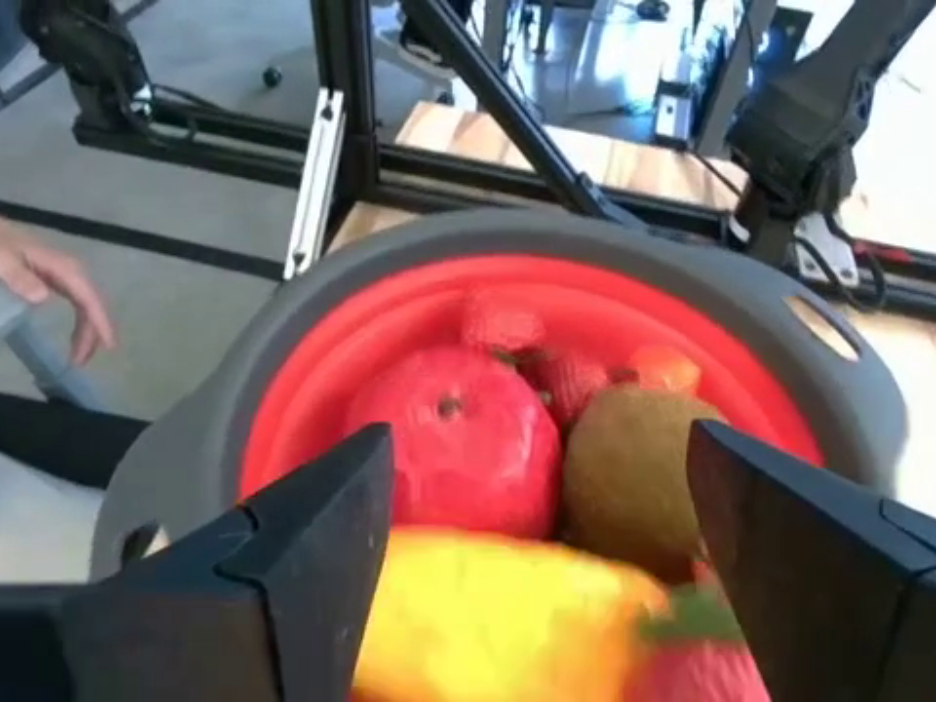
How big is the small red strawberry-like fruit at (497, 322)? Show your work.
Real size ~ 3.2 cm
Endpoints: (462, 317), (545, 330)
Apparent size = sqrt((545 - 462)**2 + (330 - 317)**2) = 84 px
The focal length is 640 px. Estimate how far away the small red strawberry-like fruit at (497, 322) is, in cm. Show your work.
Distance = focal length * real size / apparent size = 640 * 3.2 / 84 = 24.4 cm
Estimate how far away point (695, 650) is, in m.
0.142
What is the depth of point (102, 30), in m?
0.522
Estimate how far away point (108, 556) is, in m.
0.151
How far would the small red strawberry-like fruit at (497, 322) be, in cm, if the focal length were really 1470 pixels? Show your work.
Distance = focal length * real size / apparent size = 1470 * 3.2 / 84 = 56.0 cm
